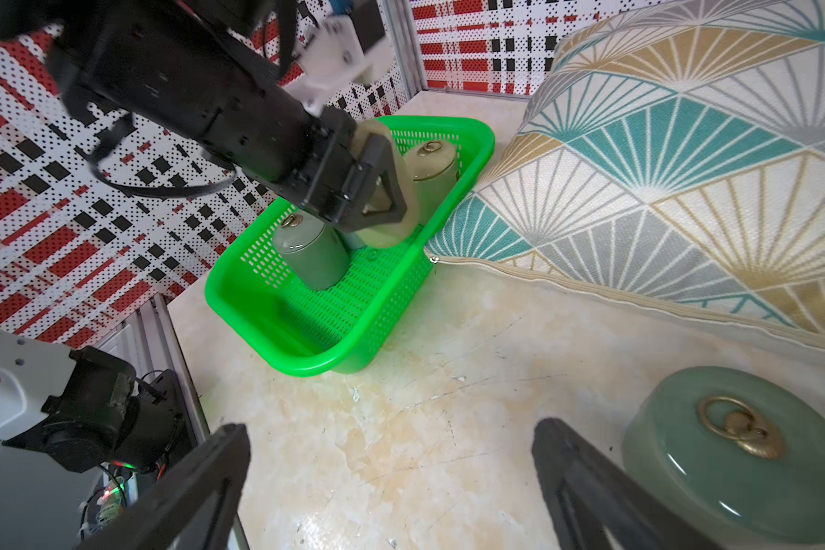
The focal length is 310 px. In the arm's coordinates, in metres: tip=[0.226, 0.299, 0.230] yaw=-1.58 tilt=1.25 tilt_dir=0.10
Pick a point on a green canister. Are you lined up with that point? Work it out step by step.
Green canister: pixel (725, 457)
Spot straight below the gripper: (472, 533)
Offset right in the picture: about 0.145 m
Offset up in the picture: about 0.016 m
Picture right, in the arm's axes = (cos(yaw), sin(yaw)) = (cos(-1.58), sin(-1.58)) = (-0.009, -1.000)
Picture up, in the arm's axes = (-sin(yaw), cos(yaw)) = (1.000, -0.009)
Move = offset right * picture right + offset up * picture up = 0.145 * (-0.009, -1.000) + 0.016 * (1.000, -0.009) = (0.015, -0.145) m
New position = tip + move = (0.226, 0.299) + (0.015, -0.145) = (0.241, 0.154) m
Distance to move = sqrt(0.015^2 + (-0.145)^2) = 0.146 m
Lined up (within 0.02 m)? 0.146 >= 0.02, so no
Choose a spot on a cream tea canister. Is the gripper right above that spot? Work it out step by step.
Cream tea canister: pixel (391, 233)
Spot straight below the gripper: (472, 533)
Offset right in the picture: about -0.023 m
Offset up in the picture: about 0.194 m
Picture right, in the arm's axes = (cos(yaw), sin(yaw)) = (cos(-1.58), sin(-1.58)) = (-0.009, -1.000)
Picture up, in the arm's axes = (-sin(yaw), cos(yaw)) = (1.000, -0.009)
Move = offset right * picture right + offset up * picture up = -0.023 * (-0.009, -1.000) + 0.194 * (1.000, -0.009) = (0.194, 0.021) m
New position = tip + move = (0.226, 0.299) + (0.194, 0.021) = (0.420, 0.320) m
Distance to move = sqrt(0.194^2 + 0.021^2) = 0.195 m
Lined up (within 0.02 m)? 0.195 >= 0.02, so no
